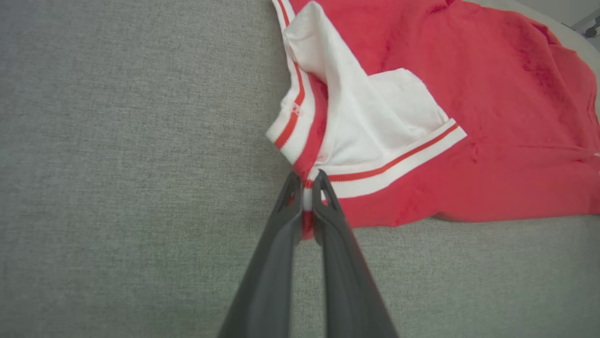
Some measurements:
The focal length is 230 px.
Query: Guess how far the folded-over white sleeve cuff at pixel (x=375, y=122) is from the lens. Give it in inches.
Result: 6 in
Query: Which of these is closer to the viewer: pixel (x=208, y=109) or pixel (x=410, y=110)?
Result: pixel (x=208, y=109)
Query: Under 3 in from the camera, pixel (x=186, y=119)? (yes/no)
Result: no
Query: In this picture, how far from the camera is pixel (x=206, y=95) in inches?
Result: 6 in
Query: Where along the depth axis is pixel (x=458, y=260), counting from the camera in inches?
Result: 7 in
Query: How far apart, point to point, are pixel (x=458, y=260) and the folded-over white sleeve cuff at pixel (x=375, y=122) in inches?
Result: 5 in
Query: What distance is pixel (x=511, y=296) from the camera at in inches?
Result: 7 in
